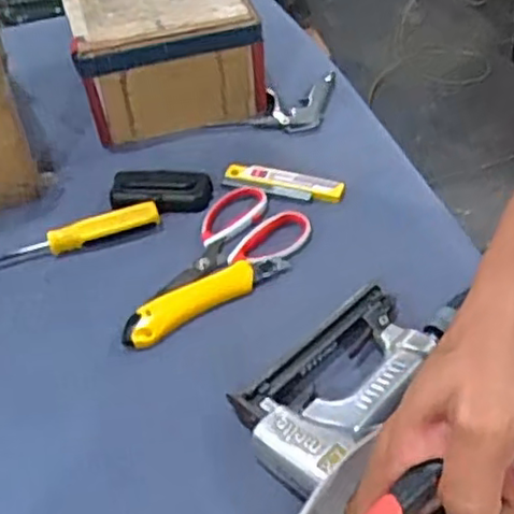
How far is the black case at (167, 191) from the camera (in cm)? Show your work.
Opposite edges: (109, 191), (213, 191)
Real size across the view ~ 11.4 cm
Size in the image = 213 - 109 = 104 px
Focal length ~ 730 px
Distance = focal length * real size / size in the image = 730 * 11.4 / 104 = 80.0 cm
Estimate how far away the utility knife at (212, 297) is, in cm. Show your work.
Opposite edges: (123, 344), (280, 258)
Real size across the view ~ 17.0 cm
Size in the image = sqrt((280 - 123)**2 + (344 - 258)**2) = 179 px
Distance = focal length * real size / size in the image = 730 * 17.0 / 179 = 69.3 cm
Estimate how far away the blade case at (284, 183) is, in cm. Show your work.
Opposite edges: (224, 171), (343, 195)
Real size across the view ~ 13.4 cm
Size in the image = sqrt((343 - 224)**2 + (195 - 171)**2) = 121 px
Distance = focal length * real size / size in the image = 730 * 13.4 / 121 = 80.8 cm
